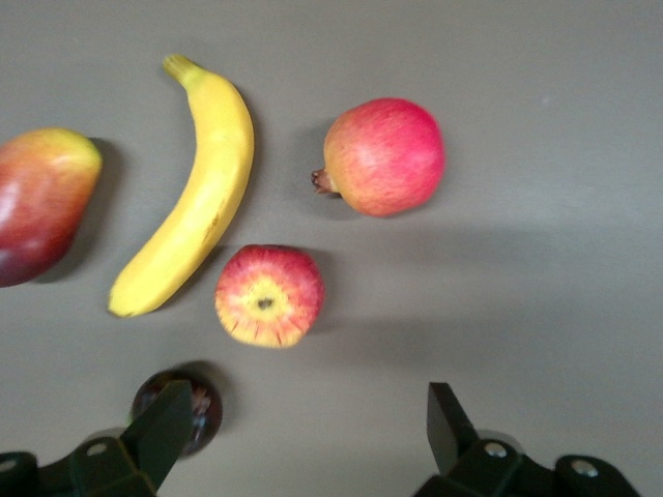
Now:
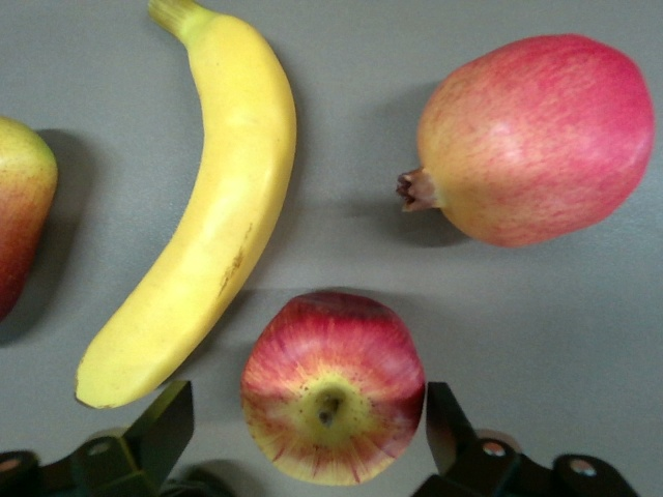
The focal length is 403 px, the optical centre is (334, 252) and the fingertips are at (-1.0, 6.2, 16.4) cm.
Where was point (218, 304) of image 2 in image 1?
[202, 248]
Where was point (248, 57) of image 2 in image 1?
[224, 100]
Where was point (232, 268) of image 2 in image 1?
[211, 225]
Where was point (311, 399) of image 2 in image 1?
[254, 295]
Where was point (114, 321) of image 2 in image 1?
[136, 258]
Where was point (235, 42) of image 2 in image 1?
[217, 91]
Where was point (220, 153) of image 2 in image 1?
[205, 157]
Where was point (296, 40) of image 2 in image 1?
[256, 87]
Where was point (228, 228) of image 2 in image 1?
[209, 201]
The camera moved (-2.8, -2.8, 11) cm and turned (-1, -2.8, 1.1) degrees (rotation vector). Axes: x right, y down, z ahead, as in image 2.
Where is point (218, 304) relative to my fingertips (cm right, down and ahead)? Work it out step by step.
Match in image 1: (202, 248)
Lens distortion: small
Without the rotation = (202, 248) rotated by (1, 2.8, -1.1) degrees = (223, 243)
Shift in y = 243 - 304 = -61 px
Pixels from centre = 243 - 252 = -9 px
Depth = (focal length * move down - pixels from centre * move ahead) / shift = (403 * (-2.8) - (-9) * 11) / (-61) = (-1128.4 - (-99)) / (-61) = -1029.4 / (-61) = 16.9 cm
Right of the camera = (x - centre x) * depth / focal length = (218 - 334) * 16.9 / 403 = -4.9 cm
Down from the camera = (y - centre y) * depth / focal length = (304 - 252) * 16.9 / 403 = 2.2 cm
Offset = (right, down, depth) - fingertips = (-4.9, 2.2, 16.9) - (-1.0, 6.2, 16.4) = (-3.9, -4.0, 0.5) cm
Between the fingers? no
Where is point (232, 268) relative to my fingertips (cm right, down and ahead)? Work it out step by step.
Match in image 1: (211, 225)
Lens distortion: small
Without the rotation = (211, 225) rotated by (1, 2.8, -1.1) degrees = (232, 220)
Shift in y = 220 - 268 = -48 px
Pixels from centre = 220 - 252 = -32 px
Depth = (focal length * move down - pixels from centre * move ahead) / shift = (403 * (-2.8) - (-32) * 11) / (-48) = (-1128.4 - (-352)) / (-48) = -776.4 / (-48) = 16.2 cm
Right of the camera = (x - centre x) * depth / focal length = (232 - 334) * 16.2 / 403 = -4.1 cm
Down from the camera = (y - centre y) * depth / focal length = (268 - 252) * 16.2 / 403 = 0.6 cm
Offset = (right, down, depth) - fingertips = (-4.1, 0.6, 16.2) - (-1.0, 6.2, 16.4) = (-3.1, -5.6, -0.2) cm
Between the fingers? no
